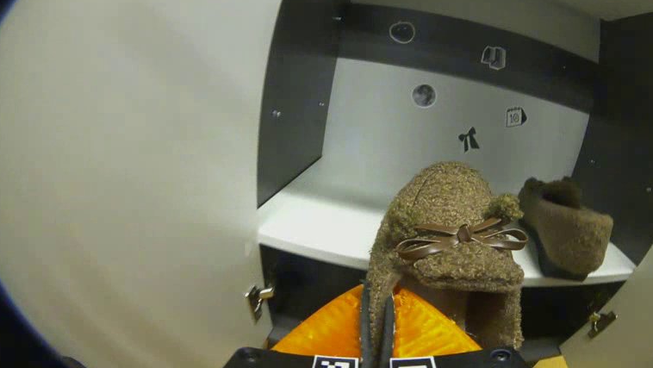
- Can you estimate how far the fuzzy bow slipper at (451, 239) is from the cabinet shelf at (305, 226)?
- Best guess: 18.6 cm.
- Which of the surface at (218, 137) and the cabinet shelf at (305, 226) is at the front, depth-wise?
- The surface at (218, 137), by the look of it.
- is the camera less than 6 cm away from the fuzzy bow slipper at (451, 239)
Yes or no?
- no
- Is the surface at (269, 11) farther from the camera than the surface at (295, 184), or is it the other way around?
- The surface at (295, 184) is further.
